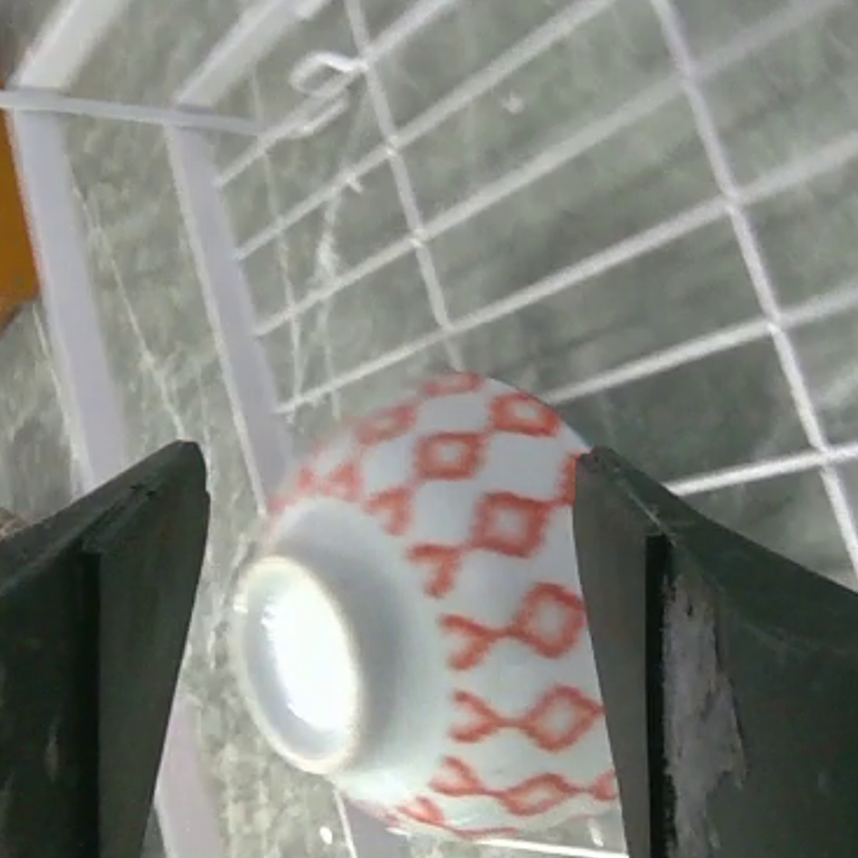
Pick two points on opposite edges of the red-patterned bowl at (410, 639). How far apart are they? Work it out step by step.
Real size ≈ 9.3 cm
Edge pixels: (396, 406), (432, 832)
Size in the image = √((432 - 396)² + (832 - 406)²) = 428 px
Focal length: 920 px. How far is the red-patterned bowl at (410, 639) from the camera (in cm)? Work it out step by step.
Distance from the camera = focal length × real size / size in the image = 920 × 9.3 / 428 = 20.0 cm
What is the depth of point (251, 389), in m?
0.297
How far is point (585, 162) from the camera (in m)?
0.258
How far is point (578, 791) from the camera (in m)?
0.191
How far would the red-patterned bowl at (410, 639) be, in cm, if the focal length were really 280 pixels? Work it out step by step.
Distance from the camera = focal length × real size / size in the image = 280 × 9.3 / 428 = 6.1 cm
